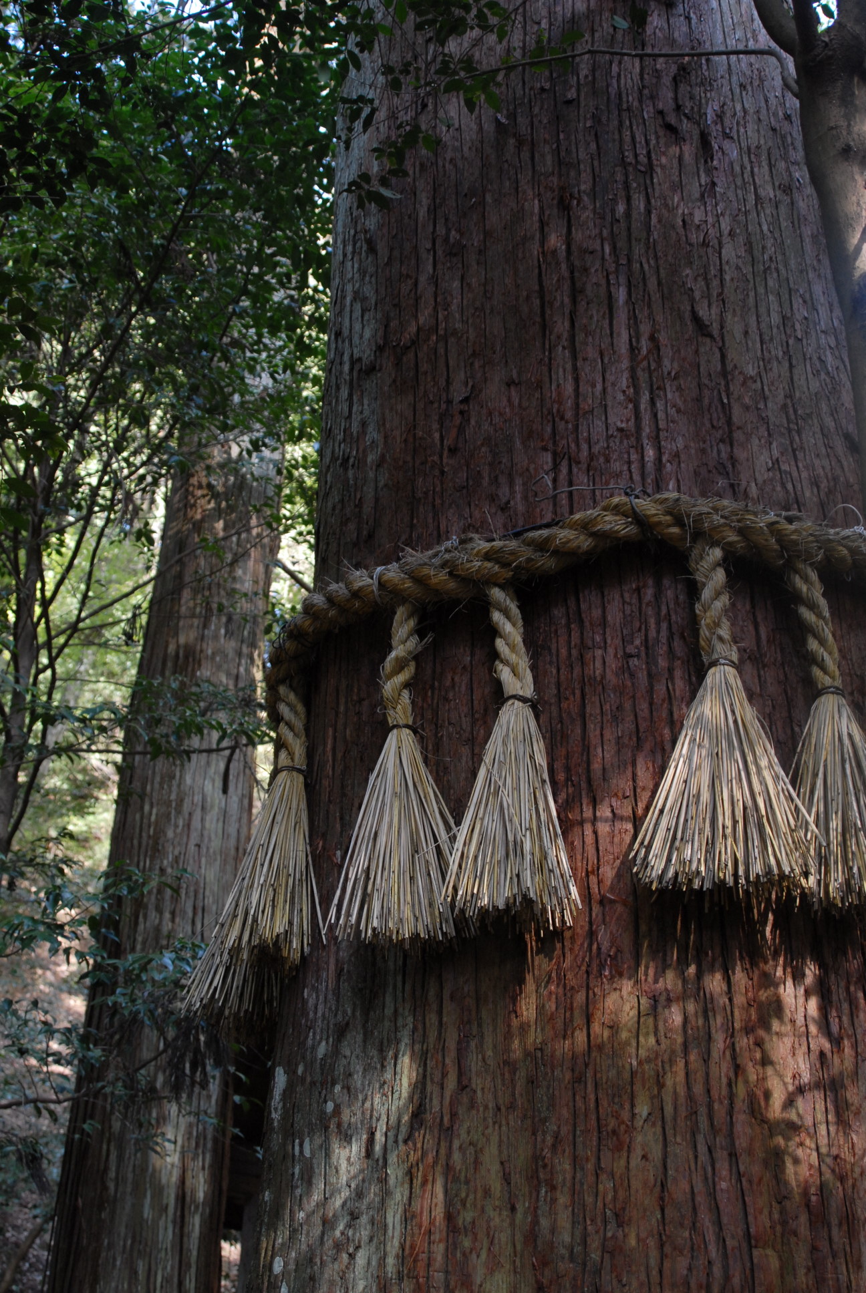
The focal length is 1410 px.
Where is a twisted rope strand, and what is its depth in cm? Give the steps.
Position in the image: (814, 624)
Endpoints: (796, 558), (831, 686)
Size in the image = √((831 − 796)² + (686 − 558)²) = 133 px
Actual size ≈ 22.8 cm
Distance = focal length × actual size / size in the image = 1410 × 22.8 / 133 = 241.7 cm
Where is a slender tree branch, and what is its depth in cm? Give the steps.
Position in the image: (647, 53)
Endpoints: (466, 77), (782, 59)
Size in the image = √((782 − 466)² + (77 − 59)²) = 317 px
Actual size ≈ 65.6 cm
Distance = focal length × actual size / size in the image = 1410 × 65.6 / 317 = 291.8 cm
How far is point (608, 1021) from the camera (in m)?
2.150
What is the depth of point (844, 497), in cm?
261.7
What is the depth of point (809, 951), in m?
2.185
